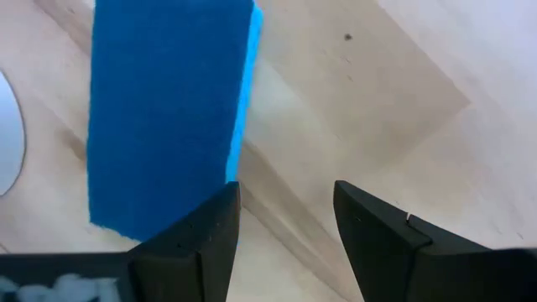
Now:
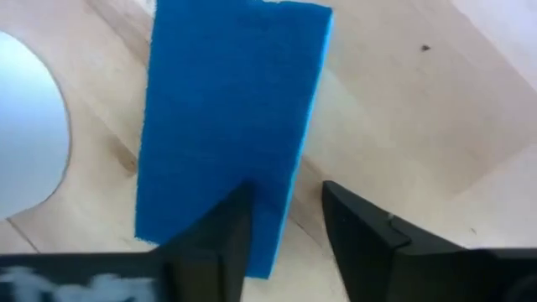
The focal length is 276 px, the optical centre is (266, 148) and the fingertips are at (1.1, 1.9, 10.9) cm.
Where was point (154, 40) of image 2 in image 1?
[96, 36]
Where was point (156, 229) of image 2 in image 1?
[111, 216]
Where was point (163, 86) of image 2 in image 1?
[105, 79]
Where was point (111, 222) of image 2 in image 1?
[69, 211]
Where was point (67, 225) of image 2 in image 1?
[28, 215]
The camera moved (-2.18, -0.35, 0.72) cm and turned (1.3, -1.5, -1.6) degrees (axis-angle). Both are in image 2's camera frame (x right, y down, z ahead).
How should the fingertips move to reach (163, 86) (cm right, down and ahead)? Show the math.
Match in image 1: (105, 79)
Lens distortion: small
Corrected for the turn = (105, 79) rotated by (-1.3, 1.5, 1.6) degrees = (117, 82)
Disparity in x = 117 − 163 = -46 px
Pixels from centre = 117 − 266 = -149 px
Depth = (focal length × move right − pixels from centre × move ahead) ÷ disparity = (276 × (-2.18) − (-149) × 0.72) ÷ (-46) = (-601.68 − (-107.28)) ÷ (-46) = -494.4 ÷ (-46) = 10.7 cm
Right of the camera = (x − centre x) × depth ÷ focal length = (163 − 266) × 10.7 ÷ 276 = -4.0 cm
Down from the camera = (y − centre y) × depth ÷ focal length = (86 − 148) × 10.7 ÷ 276 = -2.4 cm
Offset = (right, down, depth) − fingertips = (-4.0, -2.4, 10.7) − (1.1, 1.9, 10.9) = (-5.1, -4.3, -0.2) cm
Between the fingers? no
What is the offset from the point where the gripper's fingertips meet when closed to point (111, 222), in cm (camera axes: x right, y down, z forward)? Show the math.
Match in image 1: (69, 211)
Lens distortion: small
Corrected for the turn = (69, 211) rotated by (-1.3, 1.5, 1.6) degrees = (77, 211)
Disparity in x = 77 − 111 = -34 px
Pixels from centre = 77 − 266 = -189 px
Depth = (focal length × move right − pixels from centre × move ahead) ÷ disparity = (276 × (-2.18) − (-189) × 0.72) ÷ (-34) = (-601.68 − (-136.08)) ÷ (-34) = -465.6 ÷ (-34) = 13.7 cm
Right of the camera = (x − centre x) × depth ÷ focal length = (111 − 266) × 13.7 ÷ 276 = -7.7 cm
Down from the camera = (y − centre y) × depth ÷ focal length = (222 − 148) × 13.7 ÷ 276 = 3.7 cm
Offset = (right, down, depth) − fingertips = (-7.7, 3.7, 13.7) − (1.1, 1.9, 10.9) = (-8.8, 1.8, 2.8) cm
Between the fingers? no
